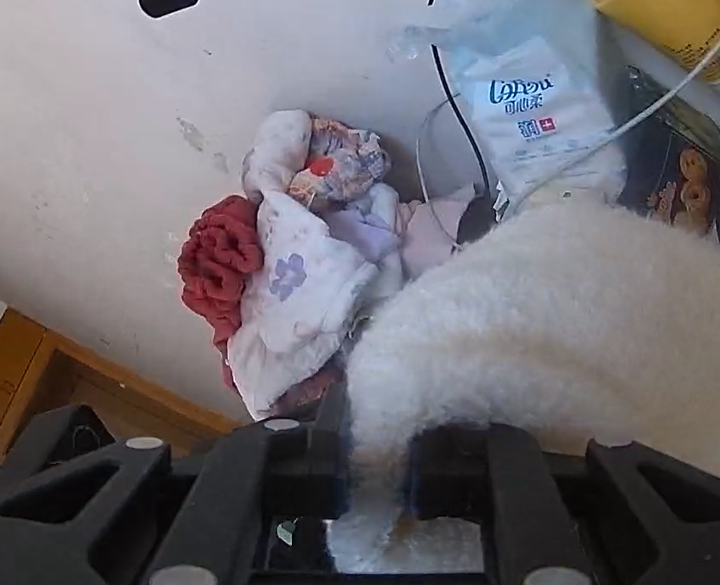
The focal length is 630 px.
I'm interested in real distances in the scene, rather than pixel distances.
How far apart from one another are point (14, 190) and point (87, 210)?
0.284 m

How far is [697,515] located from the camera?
72 mm

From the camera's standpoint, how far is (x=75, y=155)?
113.7 centimetres

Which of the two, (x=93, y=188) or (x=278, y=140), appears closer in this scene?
(x=278, y=140)

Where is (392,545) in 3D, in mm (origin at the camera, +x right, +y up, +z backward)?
(5, -44, -105)

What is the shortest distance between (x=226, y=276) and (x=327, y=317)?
0.142 meters

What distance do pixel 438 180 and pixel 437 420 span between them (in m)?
0.667

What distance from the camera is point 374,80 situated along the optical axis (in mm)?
667

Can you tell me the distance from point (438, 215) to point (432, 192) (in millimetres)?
75

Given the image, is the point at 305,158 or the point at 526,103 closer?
the point at 526,103

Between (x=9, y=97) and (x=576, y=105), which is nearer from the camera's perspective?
(x=576, y=105)

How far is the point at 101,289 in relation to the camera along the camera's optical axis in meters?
1.973

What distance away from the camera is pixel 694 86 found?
1.464 ft

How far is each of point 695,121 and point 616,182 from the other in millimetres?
106

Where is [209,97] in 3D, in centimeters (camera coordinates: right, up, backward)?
(-20.5, 26.1, -81.2)

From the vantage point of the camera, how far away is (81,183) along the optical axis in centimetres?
124.4

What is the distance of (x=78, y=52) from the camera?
0.818 meters

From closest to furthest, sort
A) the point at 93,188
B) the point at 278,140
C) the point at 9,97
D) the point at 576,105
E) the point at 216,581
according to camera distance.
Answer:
the point at 216,581 → the point at 576,105 → the point at 278,140 → the point at 9,97 → the point at 93,188

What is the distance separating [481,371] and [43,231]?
6.043 ft

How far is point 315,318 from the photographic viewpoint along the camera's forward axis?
0.605m

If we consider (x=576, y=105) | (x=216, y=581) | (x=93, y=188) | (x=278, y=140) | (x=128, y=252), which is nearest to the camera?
(x=216, y=581)

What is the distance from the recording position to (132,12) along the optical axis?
27.66 inches

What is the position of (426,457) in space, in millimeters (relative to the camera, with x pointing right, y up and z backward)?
(10, -25, -93)
